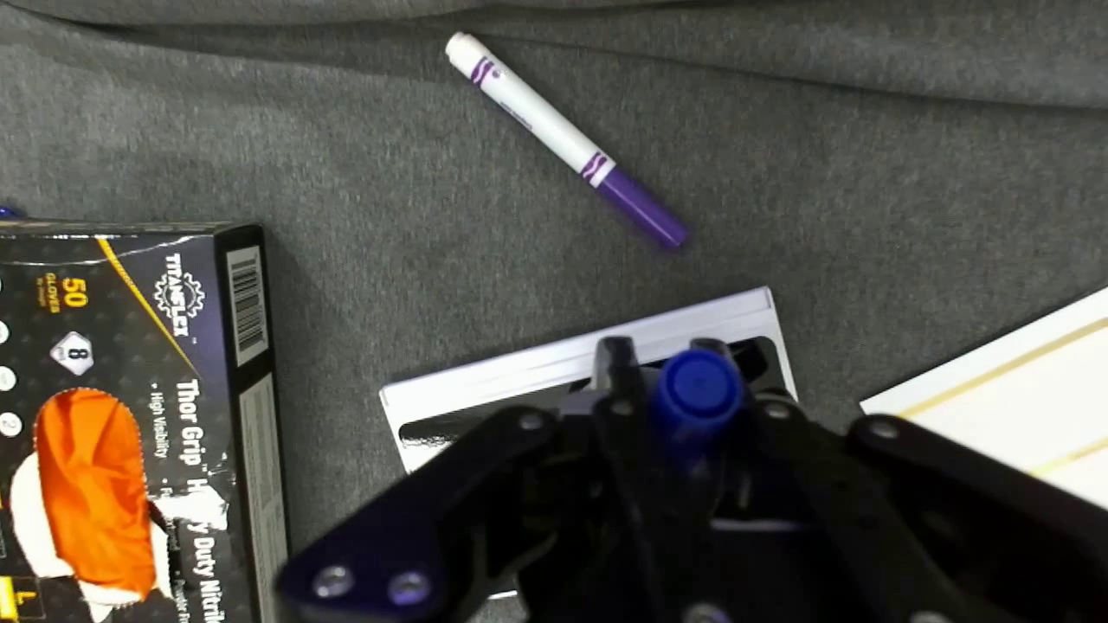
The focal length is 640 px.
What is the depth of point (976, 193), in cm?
26.6
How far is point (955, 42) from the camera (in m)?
0.253
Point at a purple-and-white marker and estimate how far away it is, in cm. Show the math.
Pixel: (554, 130)
Opposite edges: (450, 39), (682, 244)
Span in the image = sqrt((682 - 450)^2 + (244 - 39)^2) = 310 px
True span: about 13.7 cm
Distance from the camera = focal length * true span / span in the image = 640 * 13.7 / 310 = 28.3 cm
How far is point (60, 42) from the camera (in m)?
0.319
